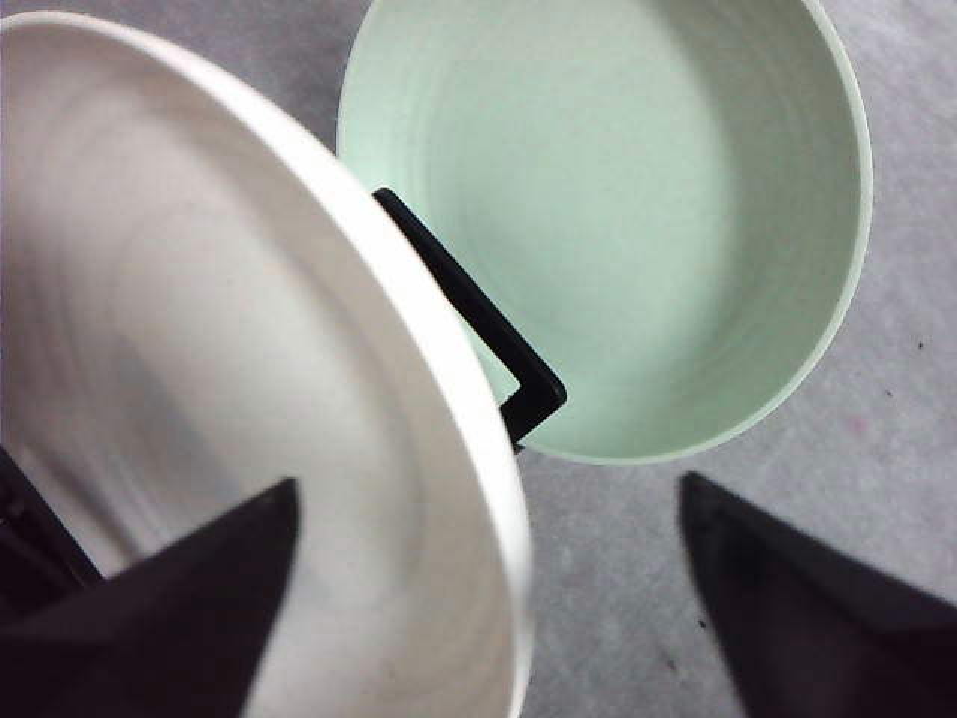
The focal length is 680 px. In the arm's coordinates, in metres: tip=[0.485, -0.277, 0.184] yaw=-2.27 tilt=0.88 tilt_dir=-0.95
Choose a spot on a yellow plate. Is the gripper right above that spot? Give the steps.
Yellow plate: pixel (301, 450)
Going straight down, the gripper lands at: (489, 497)
Error right in the picture ~ -0.037 m
Error up in the picture ~ 0.017 m
Picture right, in the arm's axes = (cos(yaw), sin(yaw)) = (cos(-2.27), sin(-2.27)) = (-0.644, -0.765)
Picture up, in the arm's axes = (-sin(yaw), cos(yaw)) = (0.765, -0.644)
Move = error right * picture right + error up * picture up = -0.037 * (-0.644, -0.765) + 0.017 * (0.765, -0.644) = (0.037, 0.017) m
Target = tip + move = (0.485, -0.277) + (0.037, 0.017) = (0.522, -0.260) m
Distance to move = sqrt(0.037**2 + 0.017**2) = 0.041 m
Lined up (within 0.02 m)? 0.041 >= 0.02, so no
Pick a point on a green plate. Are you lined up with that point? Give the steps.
Green plate: pixel (628, 210)
Going straight down, the gripper lands at: (489, 497)
Error right in the picture ~ 0.066 m
Error up in the picture ~ 0.122 m
Picture right, in the arm's axes = (cos(yaw), sin(yaw)) = (cos(-2.27), sin(-2.27)) = (-0.644, -0.765)
Picture up, in the arm's axes = (-sin(yaw), cos(yaw)) = (0.765, -0.644)
Move = error right * picture right + error up * picture up = 0.066 * (-0.644, -0.765) + 0.122 * (0.765, -0.644) = (0.051, -0.129) m
Target = tip + move = (0.485, -0.277) + (0.051, -0.129) = (0.536, -0.406) m
Distance to move = sqrt(0.051**2 + (-0.129)**2) = 0.139 m
Lined up (within 0.02 m)? 0.139 >= 0.02, so no
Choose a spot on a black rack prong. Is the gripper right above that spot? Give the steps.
Black rack prong: pixel (479, 320)
Going straight down, the gripper lands at: (489, 497)
Error right in the picture ~ 0.021 m
Error up in the picture ~ 0.093 m
Picture right, in the arm's axes = (cos(yaw), sin(yaw)) = (cos(-2.27), sin(-2.27)) = (-0.644, -0.765)
Picture up, in the arm's axes = (-sin(yaw), cos(yaw)) = (0.765, -0.644)
Move = error right * picture right + error up * picture up = 0.021 * (-0.644, -0.765) + 0.093 * (0.765, -0.644) = (0.058, -0.076) m
Target = tip + move = (0.485, -0.277) + (0.058, -0.076) = (0.543, -0.353) m
Distance to move = sqrt(0.058**2 + (-0.076)**2) = 0.096 m
Lined up (within 0.02 m)? 0.096 >= 0.02, so no
